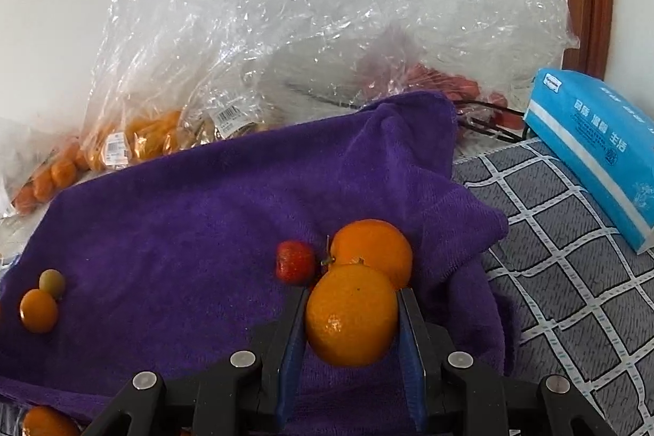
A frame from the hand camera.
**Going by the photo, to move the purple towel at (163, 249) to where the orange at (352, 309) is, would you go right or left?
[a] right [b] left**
a

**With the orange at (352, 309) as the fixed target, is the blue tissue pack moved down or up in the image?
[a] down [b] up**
a

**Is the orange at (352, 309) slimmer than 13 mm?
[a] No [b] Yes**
a

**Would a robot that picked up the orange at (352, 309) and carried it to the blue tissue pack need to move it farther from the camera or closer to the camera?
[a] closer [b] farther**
b

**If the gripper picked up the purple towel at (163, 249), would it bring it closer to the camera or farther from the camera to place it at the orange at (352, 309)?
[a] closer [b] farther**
a

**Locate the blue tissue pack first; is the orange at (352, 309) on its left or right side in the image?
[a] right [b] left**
b

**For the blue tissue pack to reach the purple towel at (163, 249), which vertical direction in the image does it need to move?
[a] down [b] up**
a

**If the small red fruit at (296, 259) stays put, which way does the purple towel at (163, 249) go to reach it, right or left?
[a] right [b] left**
a

